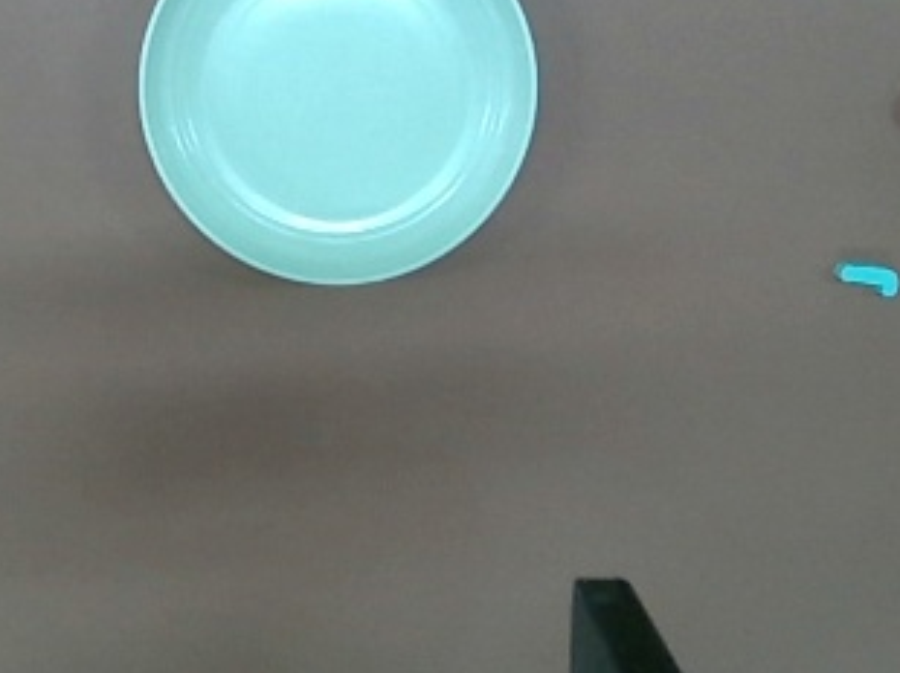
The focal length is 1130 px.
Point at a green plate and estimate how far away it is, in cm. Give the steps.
Pixel: (341, 62)
Edge pixels: (140, 87), (535, 87)
Size in the image = 535 − 140 = 395 px
Actual size ≈ 19.7 cm
Depth = focal length × actual size ÷ size in the image = 1130 × 19.7 ÷ 395 = 56.4 cm
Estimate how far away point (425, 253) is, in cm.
57.5
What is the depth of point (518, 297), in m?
0.605
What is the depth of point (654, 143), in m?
0.593
